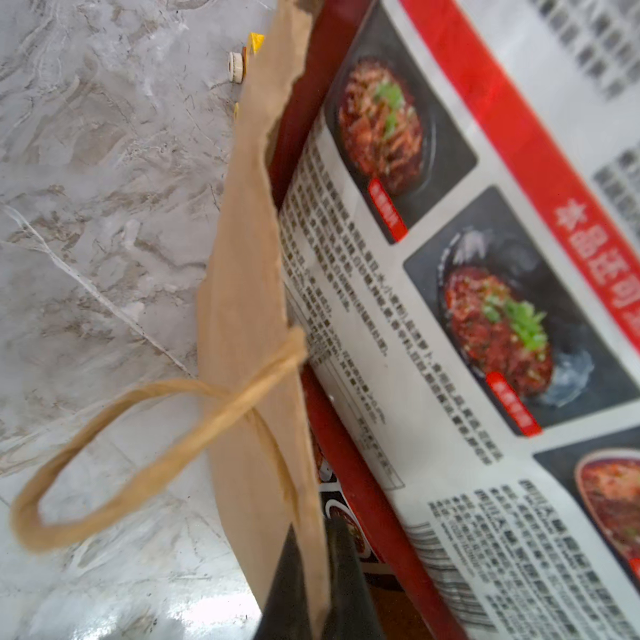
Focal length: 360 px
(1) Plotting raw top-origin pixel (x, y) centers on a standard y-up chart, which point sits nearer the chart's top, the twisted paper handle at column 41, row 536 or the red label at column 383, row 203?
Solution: the twisted paper handle
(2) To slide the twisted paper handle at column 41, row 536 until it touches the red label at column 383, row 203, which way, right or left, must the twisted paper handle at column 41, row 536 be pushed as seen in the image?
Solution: right
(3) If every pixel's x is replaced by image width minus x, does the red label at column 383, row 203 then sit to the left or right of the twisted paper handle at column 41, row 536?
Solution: left
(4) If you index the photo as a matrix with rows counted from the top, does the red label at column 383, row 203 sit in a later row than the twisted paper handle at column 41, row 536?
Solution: no
